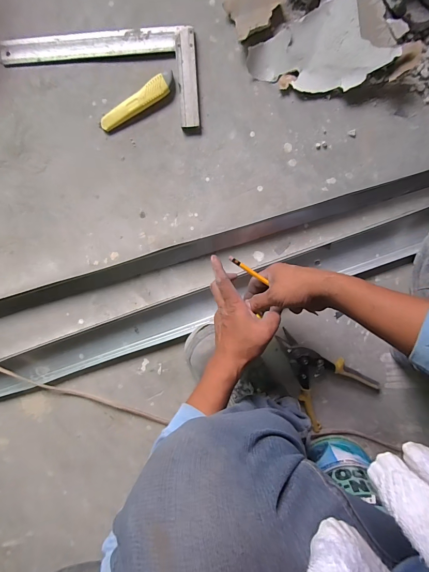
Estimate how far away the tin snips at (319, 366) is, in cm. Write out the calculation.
Edges: (276, 336), (380, 392)
Real size across the view ≈ 24.1 cm
Size in the image = sqrt((380 - 276)^2 + (392 - 336)^2) = 118 px
Focal length ≈ 290 px
Distance = focal length * real size / size in the image = 290 * 24.1 / 118 = 59.2 cm
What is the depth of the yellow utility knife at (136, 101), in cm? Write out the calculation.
Edges: (103, 130), (173, 76)
Real size across the view ≈ 15.8 cm
Size in the image = sqrt((173 - 103)^2 + (130 - 76)^2) = 88 px
Distance = focal length * real size / size in the image = 290 * 15.8 / 88 = 52.1 cm
